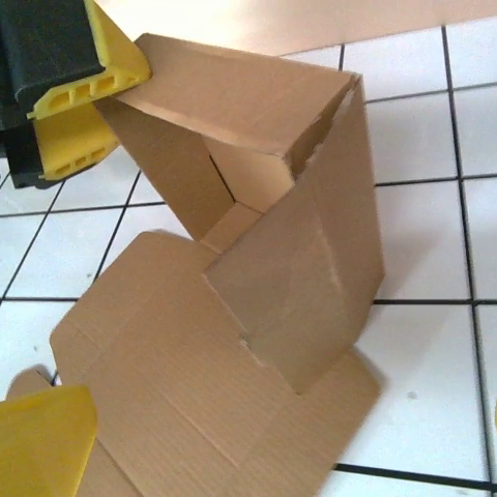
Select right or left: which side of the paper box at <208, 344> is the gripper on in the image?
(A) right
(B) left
(A)
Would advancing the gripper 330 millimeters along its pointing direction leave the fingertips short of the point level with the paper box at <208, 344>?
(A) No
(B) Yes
(A)
